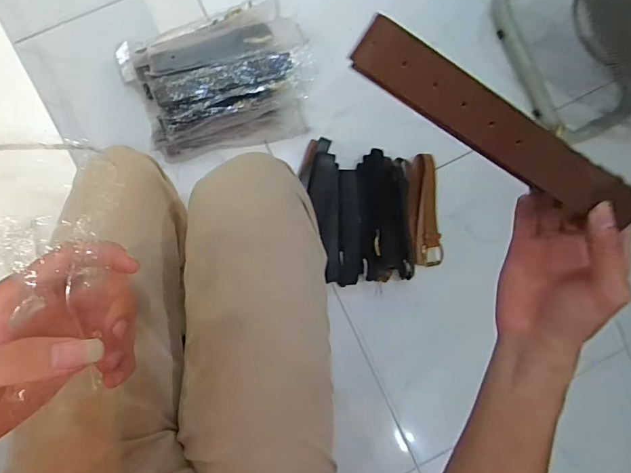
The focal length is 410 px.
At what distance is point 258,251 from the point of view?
0.331 m

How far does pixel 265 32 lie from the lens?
2.592 ft

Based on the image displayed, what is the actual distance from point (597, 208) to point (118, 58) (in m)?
0.802

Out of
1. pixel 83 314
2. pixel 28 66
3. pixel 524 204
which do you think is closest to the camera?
pixel 83 314

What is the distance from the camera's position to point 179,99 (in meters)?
0.749

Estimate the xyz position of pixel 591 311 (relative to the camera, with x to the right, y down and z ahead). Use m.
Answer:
(0.205, 0.057, 0.349)

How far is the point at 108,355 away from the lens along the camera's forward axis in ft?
0.743

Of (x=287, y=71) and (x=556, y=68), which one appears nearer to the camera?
(x=287, y=71)

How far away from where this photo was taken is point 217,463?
386 mm

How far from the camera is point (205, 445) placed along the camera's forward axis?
393 millimetres

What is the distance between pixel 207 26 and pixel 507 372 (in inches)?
30.54

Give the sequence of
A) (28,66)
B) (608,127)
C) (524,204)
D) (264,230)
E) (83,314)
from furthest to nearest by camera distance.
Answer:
(608,127)
(28,66)
(524,204)
(264,230)
(83,314)

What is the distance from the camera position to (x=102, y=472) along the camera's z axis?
0.381 meters

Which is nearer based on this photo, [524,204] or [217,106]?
[524,204]

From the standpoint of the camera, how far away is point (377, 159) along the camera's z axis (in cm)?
89.1

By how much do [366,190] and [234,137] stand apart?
0.986 feet

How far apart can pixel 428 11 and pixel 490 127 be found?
35.54 inches

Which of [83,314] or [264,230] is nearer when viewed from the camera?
[83,314]

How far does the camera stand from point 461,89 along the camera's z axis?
0.289m

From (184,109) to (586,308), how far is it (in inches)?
26.87

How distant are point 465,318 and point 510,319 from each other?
572 mm

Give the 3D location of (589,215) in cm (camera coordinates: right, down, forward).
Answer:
(20.4, -1.6, 34.9)

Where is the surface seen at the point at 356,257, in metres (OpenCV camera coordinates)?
(0.080, 0.044, 0.897)
